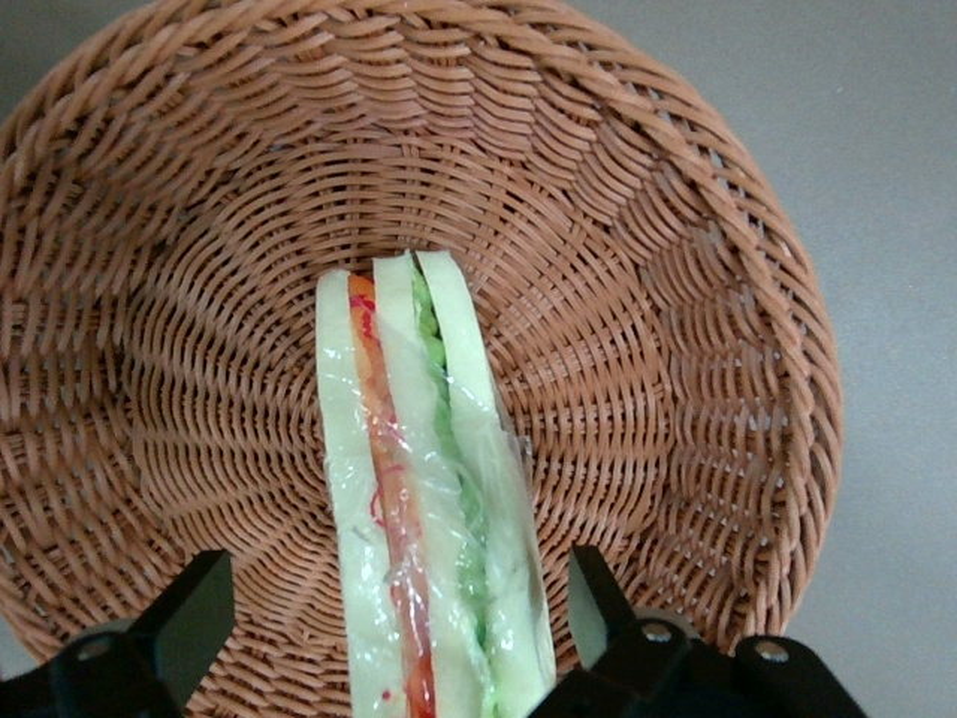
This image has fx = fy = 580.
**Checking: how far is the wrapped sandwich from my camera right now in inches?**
Approximately 6.1 inches

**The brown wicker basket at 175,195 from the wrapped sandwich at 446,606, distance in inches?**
Approximately 6.5 inches

